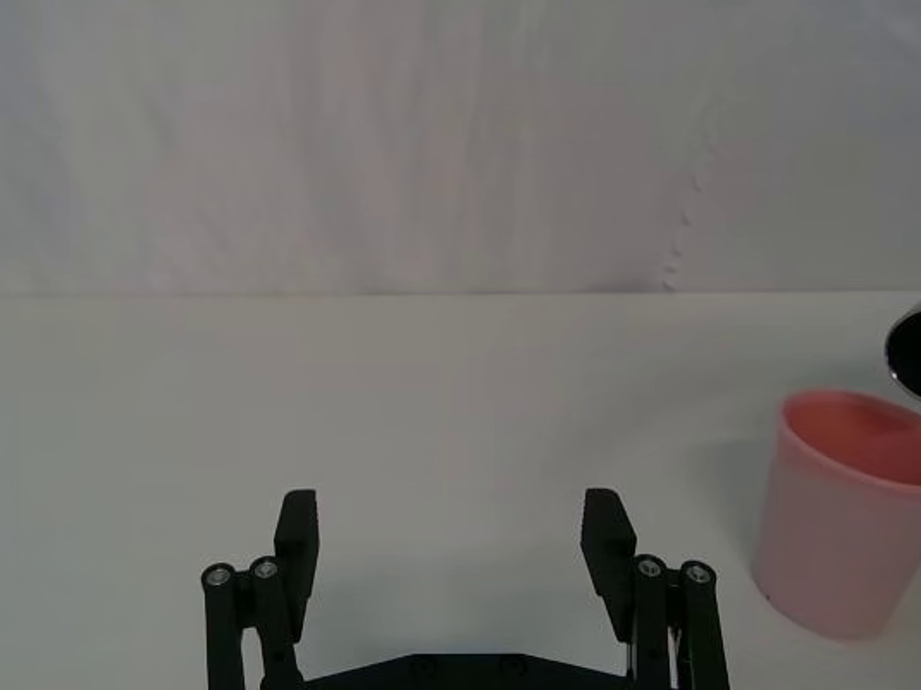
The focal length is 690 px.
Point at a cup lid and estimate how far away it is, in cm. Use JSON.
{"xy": [856, 510], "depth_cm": 27.1}
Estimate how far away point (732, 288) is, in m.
0.641
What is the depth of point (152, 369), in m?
0.486
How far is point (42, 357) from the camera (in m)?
0.492
